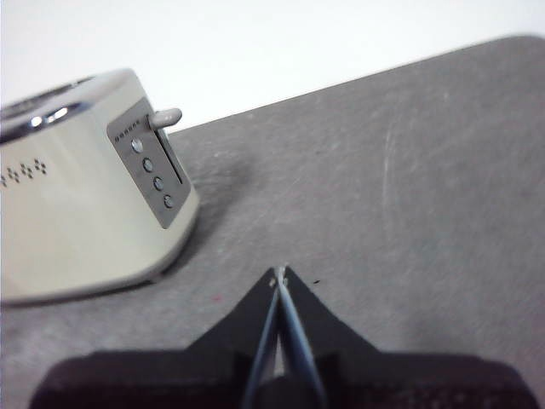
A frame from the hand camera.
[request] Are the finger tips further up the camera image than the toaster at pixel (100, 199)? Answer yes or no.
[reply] no
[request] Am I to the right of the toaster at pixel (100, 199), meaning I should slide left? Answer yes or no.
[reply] yes
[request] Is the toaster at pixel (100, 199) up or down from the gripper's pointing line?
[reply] down
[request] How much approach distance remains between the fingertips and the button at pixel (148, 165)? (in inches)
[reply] 9.7in
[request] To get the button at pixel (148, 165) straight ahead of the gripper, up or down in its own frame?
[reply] down
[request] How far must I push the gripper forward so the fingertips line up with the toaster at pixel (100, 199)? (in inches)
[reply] 7.9in
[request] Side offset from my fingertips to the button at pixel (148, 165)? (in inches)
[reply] left: 4.8in
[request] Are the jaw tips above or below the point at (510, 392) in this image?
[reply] above
